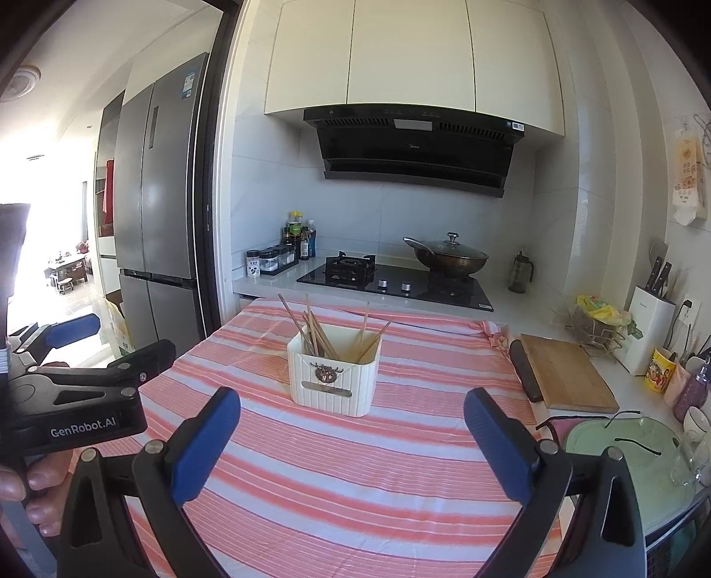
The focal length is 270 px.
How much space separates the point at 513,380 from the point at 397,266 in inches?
35.62

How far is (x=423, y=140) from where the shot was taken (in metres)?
1.003

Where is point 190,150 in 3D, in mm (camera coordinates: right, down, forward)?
(-641, -632, 823)

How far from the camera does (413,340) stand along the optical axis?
78.0 centimetres

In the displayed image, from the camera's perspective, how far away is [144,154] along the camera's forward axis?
0.903 metres

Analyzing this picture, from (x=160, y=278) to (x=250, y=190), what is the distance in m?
0.638

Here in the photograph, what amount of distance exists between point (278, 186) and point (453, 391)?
3.895 feet

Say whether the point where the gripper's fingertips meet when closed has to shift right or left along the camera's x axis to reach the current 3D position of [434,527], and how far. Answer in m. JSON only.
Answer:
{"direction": "right", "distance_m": 0.116}

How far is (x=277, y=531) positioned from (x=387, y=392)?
0.367 meters

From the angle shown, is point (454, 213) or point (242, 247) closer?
point (242, 247)

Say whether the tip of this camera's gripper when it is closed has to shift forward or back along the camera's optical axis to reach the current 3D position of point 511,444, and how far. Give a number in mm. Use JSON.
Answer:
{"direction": "back", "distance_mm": 55}

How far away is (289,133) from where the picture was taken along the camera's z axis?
1183mm

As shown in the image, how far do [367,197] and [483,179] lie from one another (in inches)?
23.56

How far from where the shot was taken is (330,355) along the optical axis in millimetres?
556

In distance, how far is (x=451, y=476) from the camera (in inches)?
14.26

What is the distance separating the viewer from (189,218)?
928 mm

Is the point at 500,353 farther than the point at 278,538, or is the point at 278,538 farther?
the point at 500,353

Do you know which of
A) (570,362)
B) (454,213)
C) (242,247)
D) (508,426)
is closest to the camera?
(508,426)

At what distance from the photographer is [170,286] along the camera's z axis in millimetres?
1092

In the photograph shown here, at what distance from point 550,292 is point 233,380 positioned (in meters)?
1.120

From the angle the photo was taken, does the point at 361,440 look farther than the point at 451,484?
Yes

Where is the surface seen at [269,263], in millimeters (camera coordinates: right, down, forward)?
(-348, -186, 1119)

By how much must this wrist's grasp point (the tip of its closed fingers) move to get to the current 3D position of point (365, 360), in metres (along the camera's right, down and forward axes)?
(0.029, 0.069, 0.414)

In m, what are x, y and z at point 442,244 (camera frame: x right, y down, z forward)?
(0.372, -0.254, 1.042)

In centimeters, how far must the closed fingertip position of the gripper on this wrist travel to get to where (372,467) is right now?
34.0

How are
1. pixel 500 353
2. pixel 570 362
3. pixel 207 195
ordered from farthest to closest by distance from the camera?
pixel 207 195 > pixel 500 353 > pixel 570 362

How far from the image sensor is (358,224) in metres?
1.411
